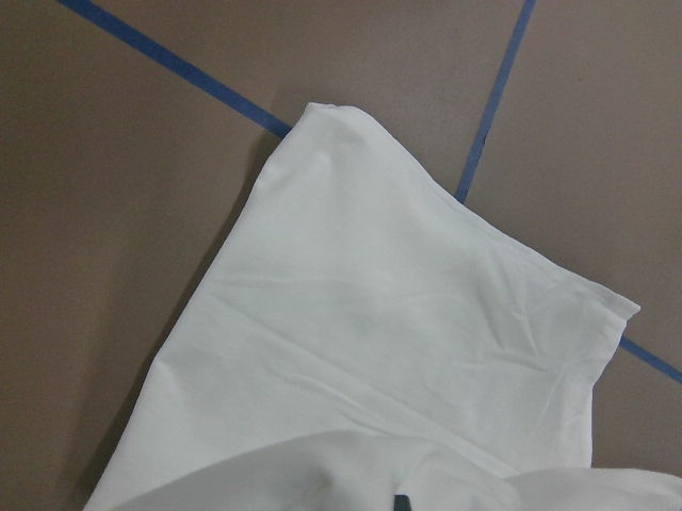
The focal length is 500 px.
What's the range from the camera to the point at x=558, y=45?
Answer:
Roughly 418 mm.
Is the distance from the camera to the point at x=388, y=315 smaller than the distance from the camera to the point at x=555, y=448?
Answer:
Yes
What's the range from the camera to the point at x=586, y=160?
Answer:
It's 424 mm away.
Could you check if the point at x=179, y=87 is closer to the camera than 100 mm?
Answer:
No
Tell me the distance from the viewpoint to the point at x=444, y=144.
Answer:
Roughly 365 mm from the viewpoint.
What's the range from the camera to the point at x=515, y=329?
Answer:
The point at x=515, y=329 sits about 378 mm away.
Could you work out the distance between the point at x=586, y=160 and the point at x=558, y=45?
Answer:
Close to 100 mm.
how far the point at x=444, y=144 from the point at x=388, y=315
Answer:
Somewhere around 134 mm.
